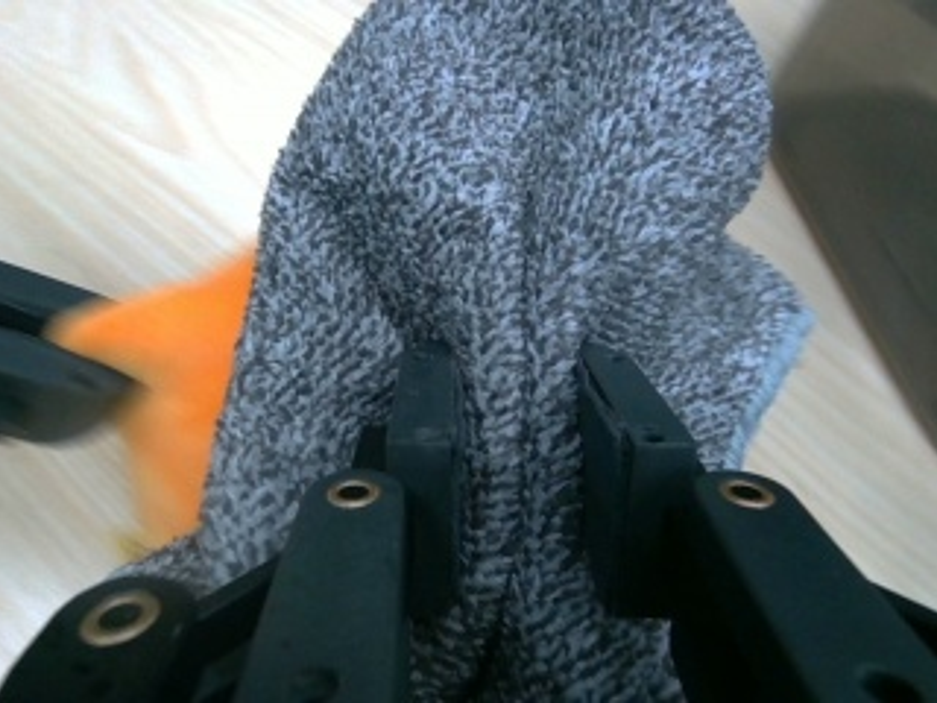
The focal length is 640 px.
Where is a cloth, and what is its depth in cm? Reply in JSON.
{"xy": [537, 191], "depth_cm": 9.9}
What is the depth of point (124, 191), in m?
0.23
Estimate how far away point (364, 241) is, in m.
0.10
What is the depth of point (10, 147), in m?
0.23
